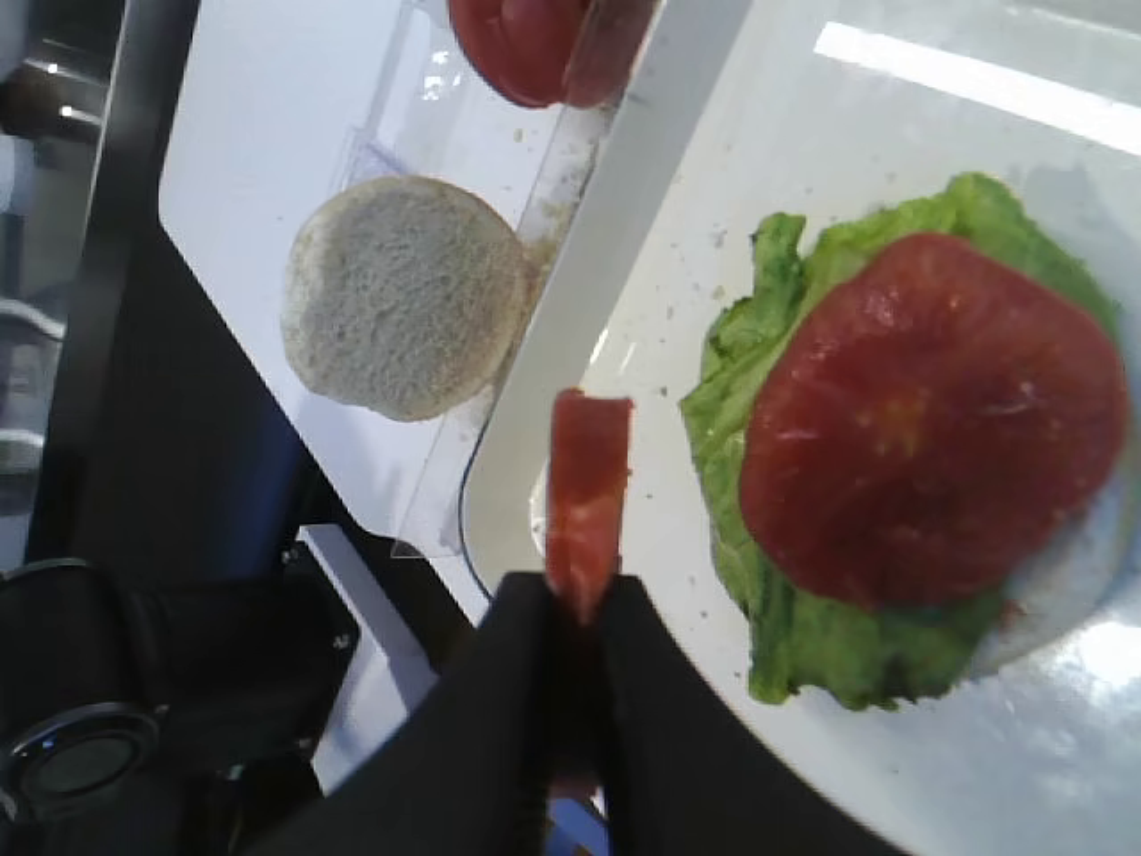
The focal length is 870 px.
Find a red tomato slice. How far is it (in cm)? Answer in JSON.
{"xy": [940, 418], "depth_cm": 17.2}
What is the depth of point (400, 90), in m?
0.40
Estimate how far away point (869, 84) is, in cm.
22.4
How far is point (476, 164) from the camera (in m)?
0.35
